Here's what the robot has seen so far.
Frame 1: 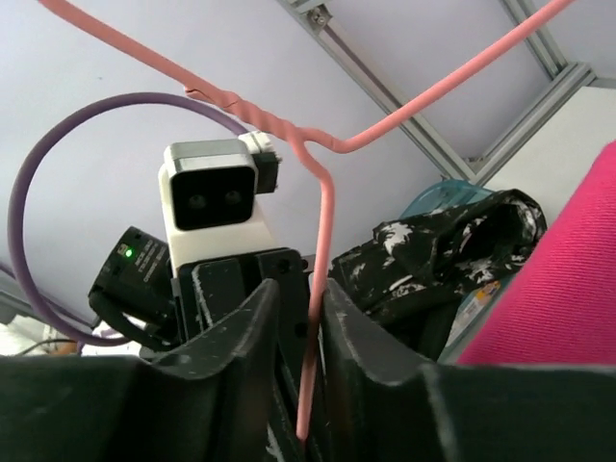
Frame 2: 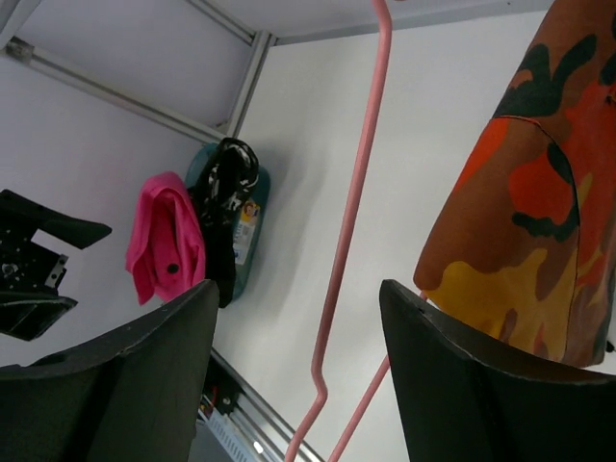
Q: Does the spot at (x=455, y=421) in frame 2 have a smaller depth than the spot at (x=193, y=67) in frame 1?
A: Yes
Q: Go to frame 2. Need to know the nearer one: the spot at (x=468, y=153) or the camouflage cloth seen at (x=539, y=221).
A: camouflage cloth seen at (x=539, y=221)
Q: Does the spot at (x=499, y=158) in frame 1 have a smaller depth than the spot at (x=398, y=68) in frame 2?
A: No
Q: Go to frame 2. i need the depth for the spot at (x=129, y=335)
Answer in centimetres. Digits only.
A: 8.8
